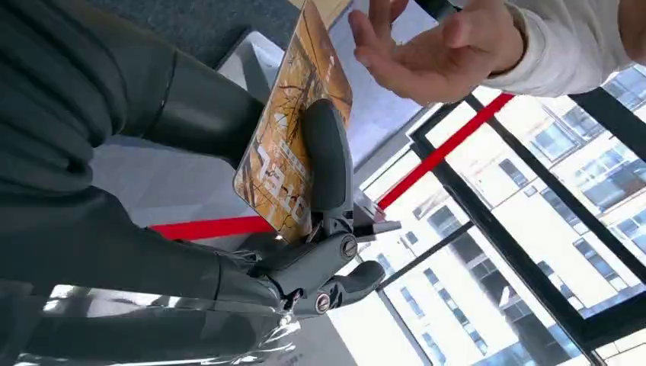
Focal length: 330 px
Q1. Between pixel (626, 188) and pixel (396, 154), which is at greater depth?
A1. pixel (396, 154)

Q2. Is the camera closer to pixel (628, 133) than to pixel (473, 245)? Answer yes or no.
A2. yes

Q3. At what distance from the camera does pixel (487, 284) appear in metres? A rough figure will do. Digits only.
A3. 3.2

Q4. Quick one: depth of pixel (201, 52) in metres? A rough figure will do. Digits only.
A4. 1.4

